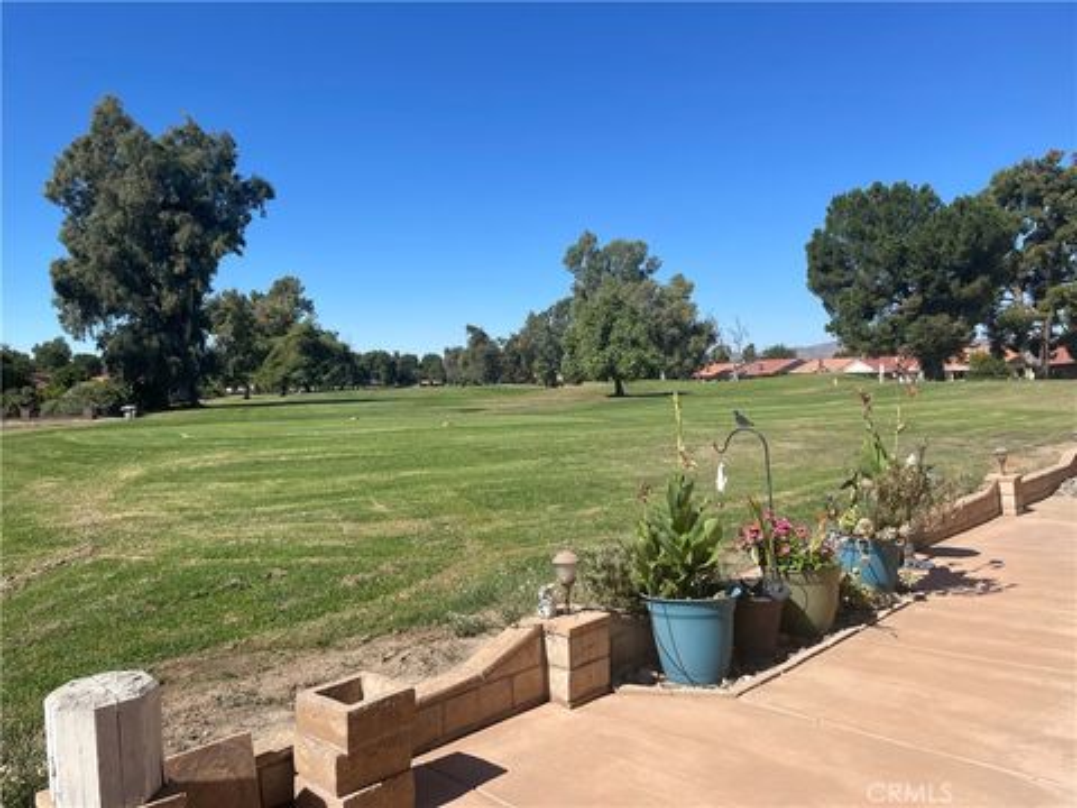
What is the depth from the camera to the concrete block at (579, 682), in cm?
440.2
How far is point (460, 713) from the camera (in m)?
4.020
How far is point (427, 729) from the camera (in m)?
3.850
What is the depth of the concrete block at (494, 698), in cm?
417.6
